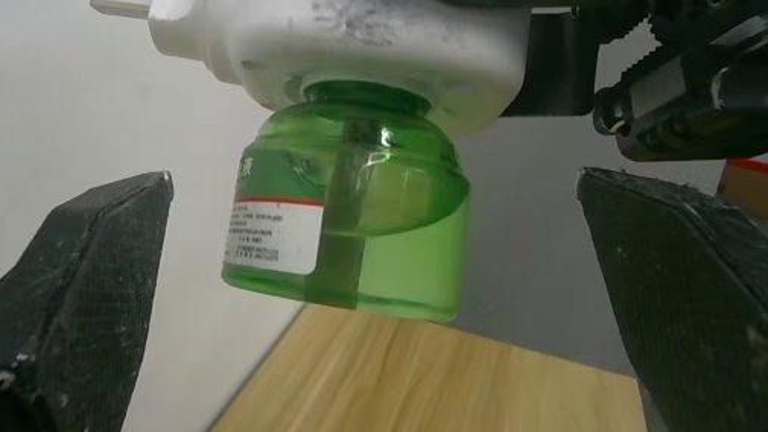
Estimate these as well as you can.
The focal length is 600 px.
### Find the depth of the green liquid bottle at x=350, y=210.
9.3 cm

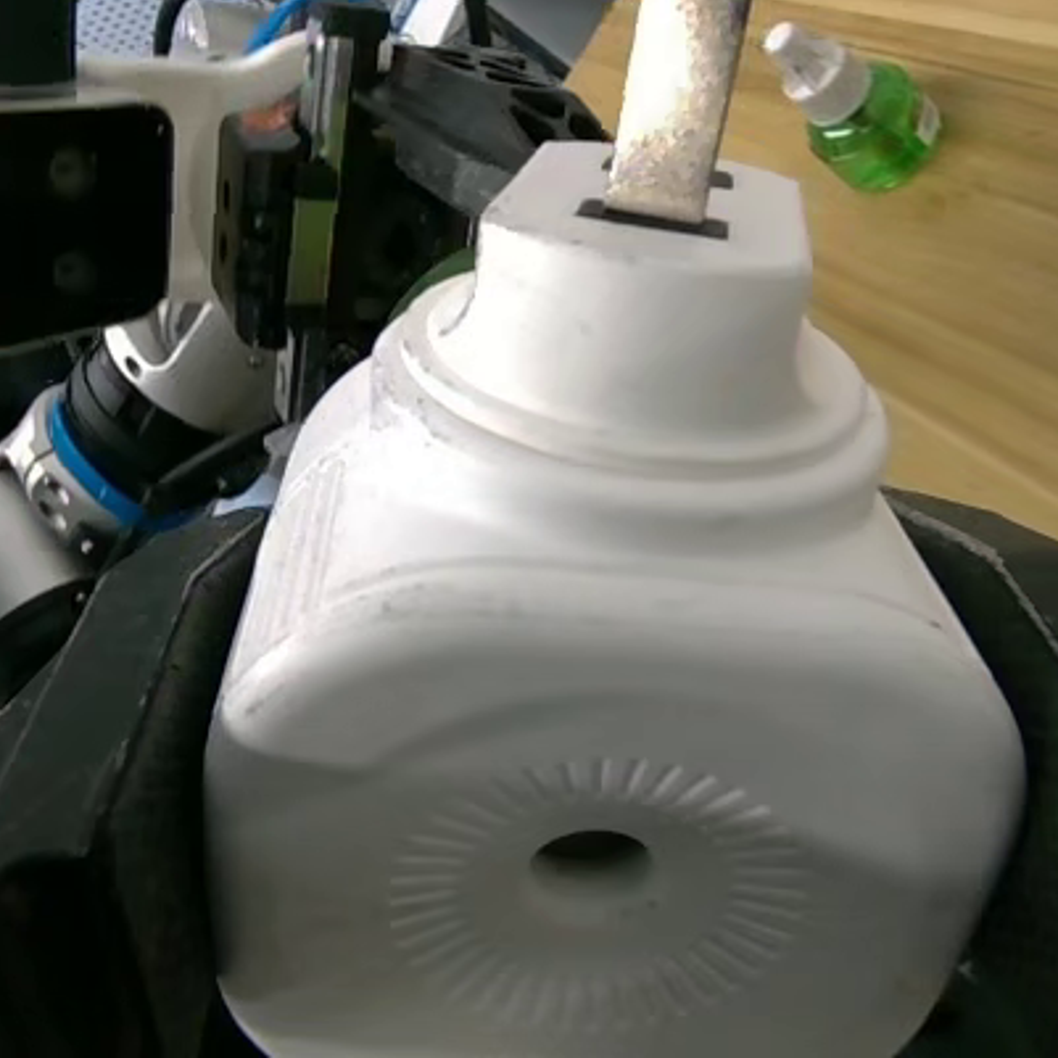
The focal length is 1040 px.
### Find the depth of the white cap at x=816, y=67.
38.2 cm

